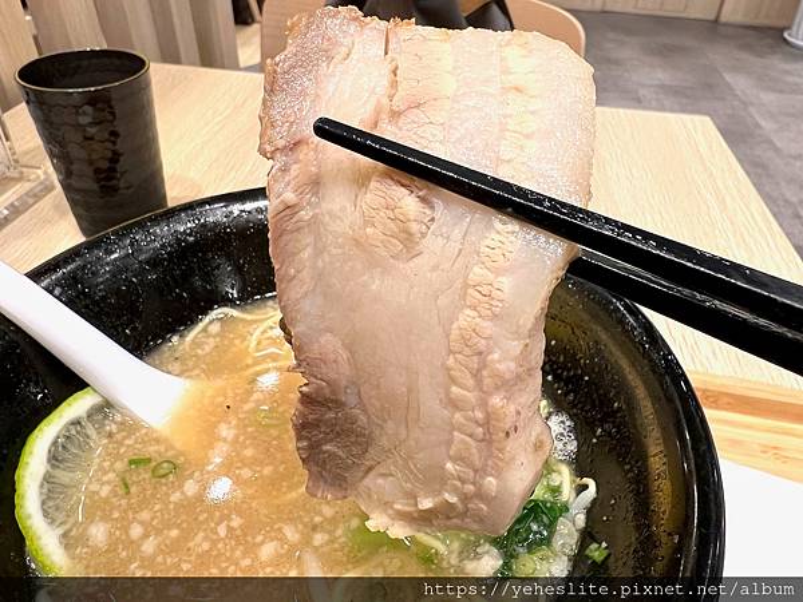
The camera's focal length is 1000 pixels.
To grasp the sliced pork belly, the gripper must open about 7.5 cm.
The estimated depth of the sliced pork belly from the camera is 24.3 cm.
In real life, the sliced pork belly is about 12.6 cm long.
